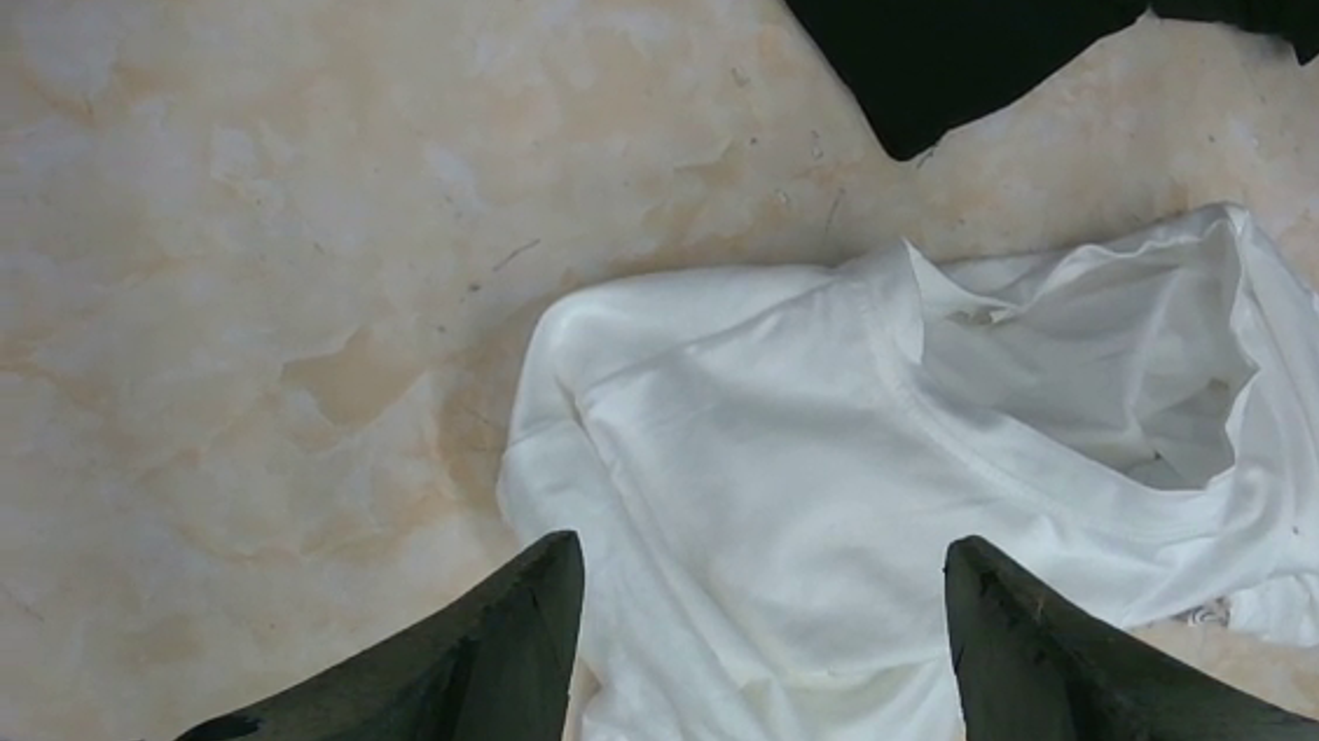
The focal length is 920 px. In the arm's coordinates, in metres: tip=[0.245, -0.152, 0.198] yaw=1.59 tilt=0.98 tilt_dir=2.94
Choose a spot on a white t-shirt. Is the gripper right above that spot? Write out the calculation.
White t-shirt: pixel (765, 442)
Going straight down, the gripper lands at: (634, 537)
Offset right in the image ≈ 0.042 m
Offset up in the image ≈ 0.029 m
Image right, in the arm's axes = (cos(yaw), sin(yaw)) = (cos(1.59), sin(1.59)) = (-0.019, 1.000)
Image up, in the arm's axes = (-sin(yaw), cos(yaw)) = (-1.000, -0.019)
Move = offset right * image right + offset up * image up = 0.042 * (-0.019, 1.000) + 0.029 * (-1.000, -0.019) = (-0.030, 0.041) m
Target = tip + move = (0.245, -0.152) + (-0.030, 0.041) = (0.215, -0.111) m
Distance to move = sqrt((-0.030)^2 + 0.041^2) = 0.051 m
Lined up (within 0.02 m)? 0.051 >= 0.02, so no
